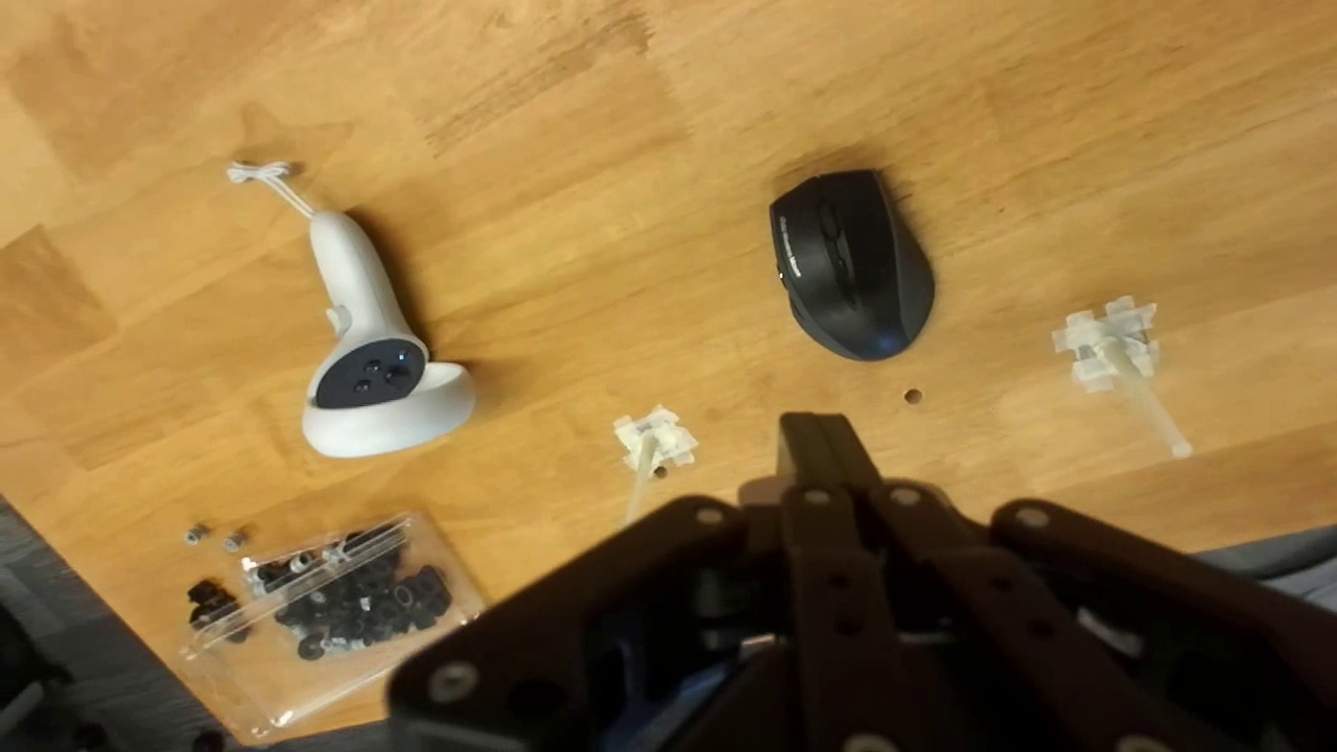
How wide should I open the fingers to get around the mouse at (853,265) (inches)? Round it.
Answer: 3 in
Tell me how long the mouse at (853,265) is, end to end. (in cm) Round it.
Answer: 10 cm
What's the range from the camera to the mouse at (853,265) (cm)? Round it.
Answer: 36 cm
